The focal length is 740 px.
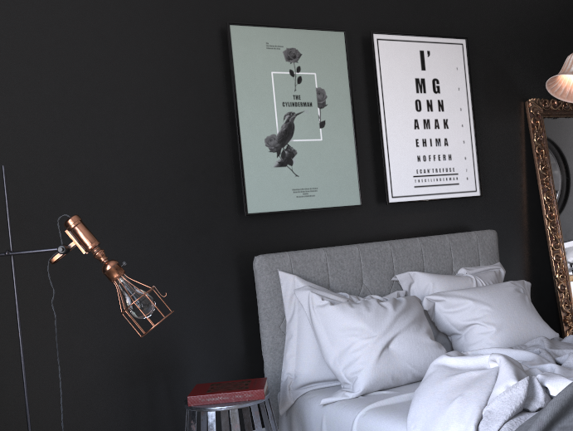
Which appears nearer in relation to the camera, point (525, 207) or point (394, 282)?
point (394, 282)

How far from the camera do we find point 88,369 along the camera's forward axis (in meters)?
3.68

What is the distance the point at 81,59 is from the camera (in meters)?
3.77

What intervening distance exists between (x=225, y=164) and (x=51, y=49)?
1067mm

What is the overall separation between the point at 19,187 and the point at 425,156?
97.2 inches

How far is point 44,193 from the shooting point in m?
3.64

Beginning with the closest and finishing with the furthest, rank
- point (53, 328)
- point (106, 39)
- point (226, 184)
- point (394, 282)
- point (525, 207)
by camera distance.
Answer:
point (53, 328) < point (106, 39) < point (226, 184) < point (394, 282) < point (525, 207)

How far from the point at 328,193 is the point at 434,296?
86 centimetres

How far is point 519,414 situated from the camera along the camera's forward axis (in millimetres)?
2647

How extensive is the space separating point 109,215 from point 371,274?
5.04 feet

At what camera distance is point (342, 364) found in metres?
3.63

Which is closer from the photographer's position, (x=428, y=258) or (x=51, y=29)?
(x=51, y=29)

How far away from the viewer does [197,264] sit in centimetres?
399

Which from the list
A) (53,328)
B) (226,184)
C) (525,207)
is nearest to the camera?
(53,328)

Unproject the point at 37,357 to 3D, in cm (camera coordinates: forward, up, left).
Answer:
(357, -69, 120)

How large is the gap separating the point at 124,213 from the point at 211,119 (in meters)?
0.72

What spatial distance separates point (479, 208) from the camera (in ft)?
16.3

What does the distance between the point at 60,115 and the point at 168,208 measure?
0.72m

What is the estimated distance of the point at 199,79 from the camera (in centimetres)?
407

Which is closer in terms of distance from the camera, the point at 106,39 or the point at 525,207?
the point at 106,39

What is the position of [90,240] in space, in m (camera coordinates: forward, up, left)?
(3.00, -0.10, 0.79)

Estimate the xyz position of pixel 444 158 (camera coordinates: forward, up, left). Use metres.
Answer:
(4.79, 0.37, -1.04)

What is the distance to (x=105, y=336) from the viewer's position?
12.2ft
